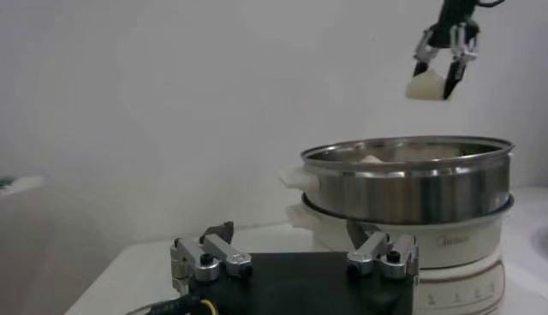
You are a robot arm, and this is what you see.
- Depth estimate for pixel (271, 198), please.
[A] 205 cm
[B] 125 cm
[C] 76 cm
[D] 337 cm
- C
- Depth estimate for pixel (276, 92), please.
[A] 129 cm
[B] 233 cm
[C] 72 cm
- C
- Depth estimate for pixel (528, 187), please.
[A] 338 cm
[B] 673 cm
[C] 86 cm
[D] 170 cm
- C
- Depth estimate for pixel (360, 25), please.
[A] 255 cm
[B] 135 cm
[C] 481 cm
[D] 72 cm
- D
- Depth estimate for pixel (435, 278), please.
[A] 22 cm
[B] 14 cm
[C] 10 cm
[D] 32 cm
- D
